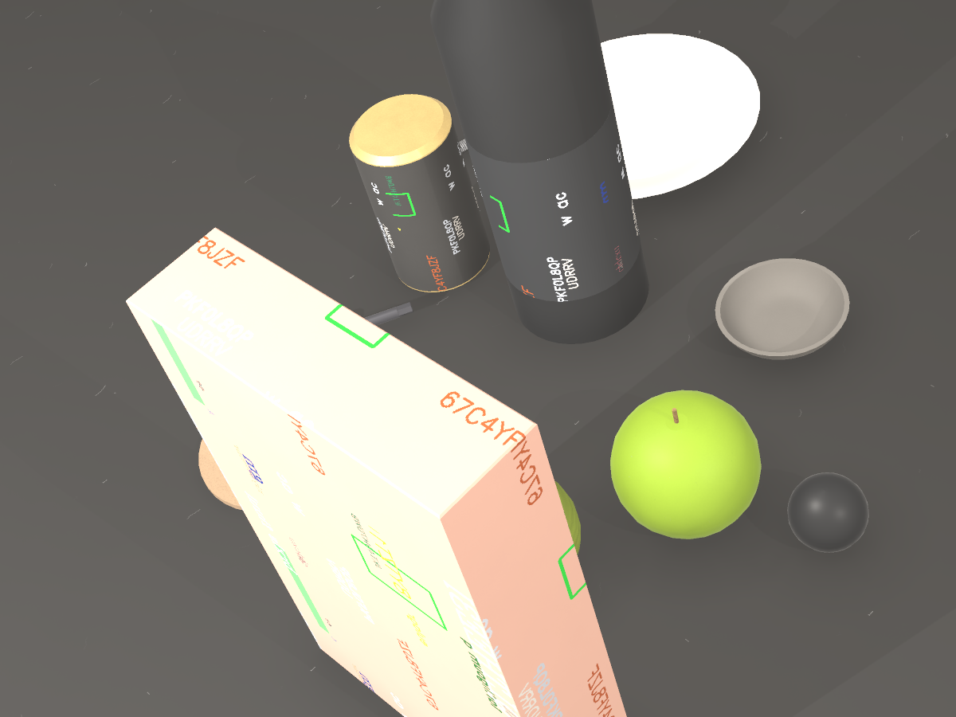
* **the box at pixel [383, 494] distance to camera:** 60.0 centimetres
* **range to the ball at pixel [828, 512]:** 83.5 centimetres
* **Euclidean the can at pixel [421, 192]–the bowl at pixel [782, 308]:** 23.5 centimetres
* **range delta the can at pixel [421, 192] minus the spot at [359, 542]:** 31.7 centimetres
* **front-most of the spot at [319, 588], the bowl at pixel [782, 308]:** the spot at [319, 588]
